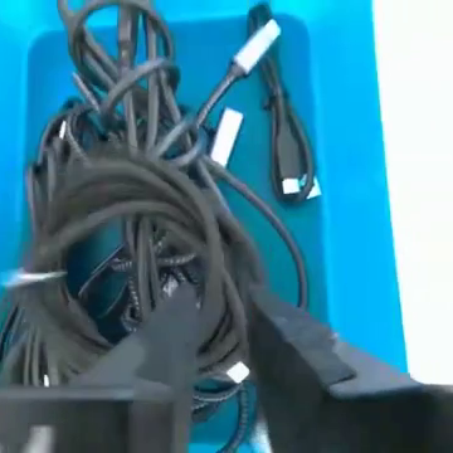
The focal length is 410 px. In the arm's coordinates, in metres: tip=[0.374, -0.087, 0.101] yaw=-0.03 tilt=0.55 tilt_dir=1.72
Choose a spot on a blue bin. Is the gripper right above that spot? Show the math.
Blue bin: pixel (3, 86)
Going straight down, the gripper lands at: (226, 300)
Error right in the picture ≈ -0.121 m
Error up in the picture ≈ 0.114 m
Picture right, in the arm's axes = (cos(yaw), sin(yaw)) = (cos(-0.03), sin(-0.03)) = (1.000, -0.030)
Picture up, in the arm's axes = (-sin(yaw), cos(yaw)) = (0.030, 1.000)
Move = error right × picture right + error up × picture up = -0.121 × (1.000, -0.030) + 0.114 × (0.030, 1.000) = (-0.118, 0.118) m
New position = tip + move = (0.374, -0.087) + (-0.118, 0.118) = (0.256, 0.031) m
Distance to move = √((-0.118)² + 0.118²) = 0.167 m
Lined up (within 0.02 m)? 0.167 ≥ 0.02, so no
